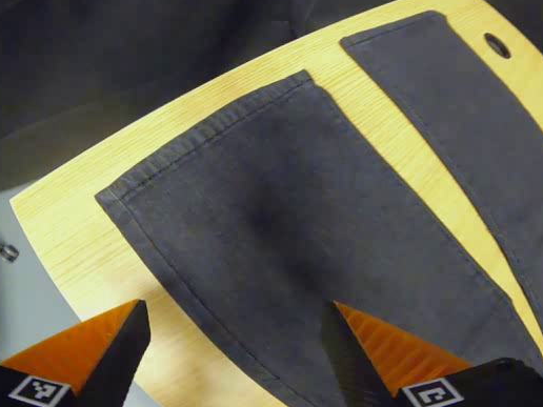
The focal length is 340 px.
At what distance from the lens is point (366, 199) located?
0.839 ft

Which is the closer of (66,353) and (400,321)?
(66,353)

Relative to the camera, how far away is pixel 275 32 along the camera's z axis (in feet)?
2.881

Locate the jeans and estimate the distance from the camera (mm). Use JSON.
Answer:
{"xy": [301, 247], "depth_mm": 238}

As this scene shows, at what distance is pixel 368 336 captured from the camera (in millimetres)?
119

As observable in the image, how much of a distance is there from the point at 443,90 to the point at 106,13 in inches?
25.48

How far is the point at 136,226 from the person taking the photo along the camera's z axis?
21.9 centimetres

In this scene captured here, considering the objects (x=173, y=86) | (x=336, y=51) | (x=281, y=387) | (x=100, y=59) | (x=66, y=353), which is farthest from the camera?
(x=173, y=86)

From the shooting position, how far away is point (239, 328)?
0.217 meters

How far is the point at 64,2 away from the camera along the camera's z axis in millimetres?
439

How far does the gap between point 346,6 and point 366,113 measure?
2.227 ft

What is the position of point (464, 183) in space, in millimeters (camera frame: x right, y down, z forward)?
(182, -16, 280)

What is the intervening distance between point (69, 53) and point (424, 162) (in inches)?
29.19

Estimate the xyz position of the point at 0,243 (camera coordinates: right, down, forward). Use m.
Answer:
(-1.024, 0.211, 0.980)

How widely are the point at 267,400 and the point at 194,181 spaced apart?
19.2cm

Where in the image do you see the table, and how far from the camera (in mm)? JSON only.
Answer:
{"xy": [69, 247], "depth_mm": 207}

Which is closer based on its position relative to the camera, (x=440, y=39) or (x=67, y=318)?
(x=440, y=39)

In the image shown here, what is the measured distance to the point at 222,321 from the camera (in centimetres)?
21.6

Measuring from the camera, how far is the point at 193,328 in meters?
0.212
